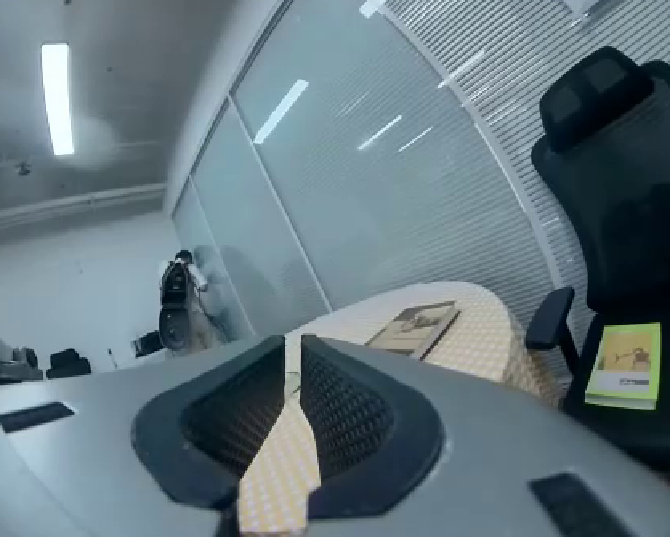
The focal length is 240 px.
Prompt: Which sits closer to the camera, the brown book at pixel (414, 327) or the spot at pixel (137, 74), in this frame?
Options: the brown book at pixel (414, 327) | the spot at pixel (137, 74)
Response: the brown book at pixel (414, 327)

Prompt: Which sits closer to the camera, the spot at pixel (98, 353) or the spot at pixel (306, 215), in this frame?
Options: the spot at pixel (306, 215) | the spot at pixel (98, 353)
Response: the spot at pixel (306, 215)

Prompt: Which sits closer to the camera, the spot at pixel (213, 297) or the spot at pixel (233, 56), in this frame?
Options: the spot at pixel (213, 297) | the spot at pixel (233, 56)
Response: the spot at pixel (233, 56)

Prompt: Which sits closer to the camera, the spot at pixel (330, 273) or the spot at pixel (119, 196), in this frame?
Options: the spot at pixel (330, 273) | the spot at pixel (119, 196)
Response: the spot at pixel (330, 273)

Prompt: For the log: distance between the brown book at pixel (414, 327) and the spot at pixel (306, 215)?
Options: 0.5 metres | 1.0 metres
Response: 1.0 metres

